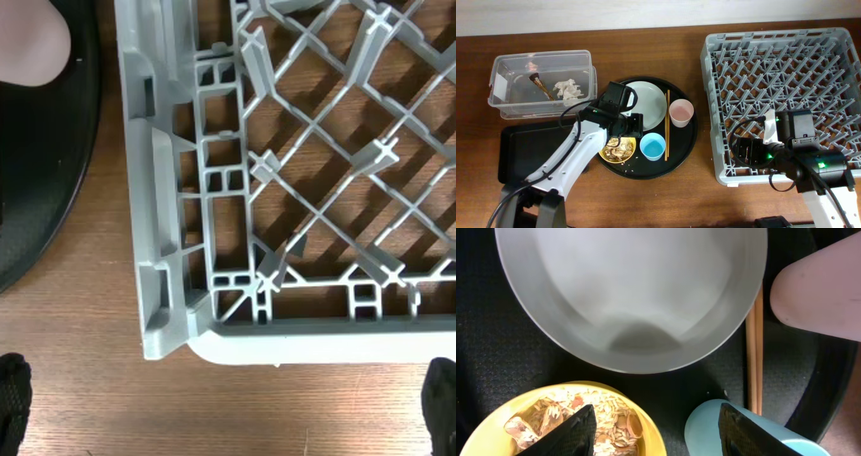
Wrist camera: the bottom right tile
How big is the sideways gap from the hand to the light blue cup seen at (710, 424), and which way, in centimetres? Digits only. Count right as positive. 3.9
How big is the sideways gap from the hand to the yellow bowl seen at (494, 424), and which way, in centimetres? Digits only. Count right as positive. -9.3
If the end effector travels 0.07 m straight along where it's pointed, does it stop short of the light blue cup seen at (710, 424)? No
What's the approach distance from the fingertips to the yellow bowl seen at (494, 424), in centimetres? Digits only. 1.2
